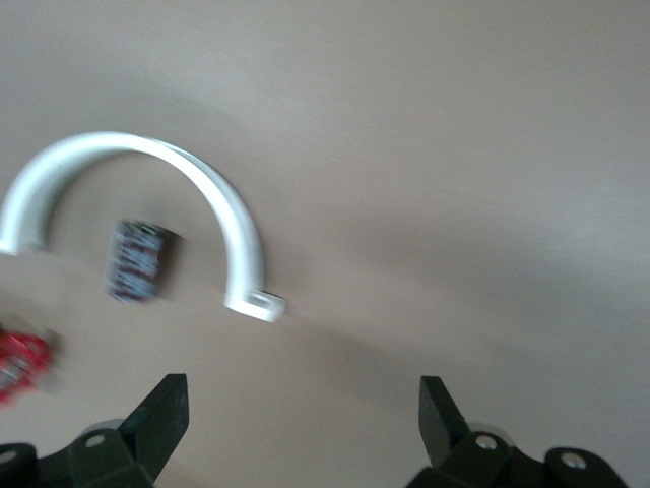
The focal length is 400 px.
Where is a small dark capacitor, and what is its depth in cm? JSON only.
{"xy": [138, 261], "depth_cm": 24.3}
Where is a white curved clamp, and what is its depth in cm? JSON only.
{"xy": [219, 203], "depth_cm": 23.3}
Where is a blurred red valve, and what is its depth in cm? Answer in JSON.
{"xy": [20, 364], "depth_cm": 27.0}
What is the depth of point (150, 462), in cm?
12.1
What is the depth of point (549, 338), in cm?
25.8
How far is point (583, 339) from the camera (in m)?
0.26
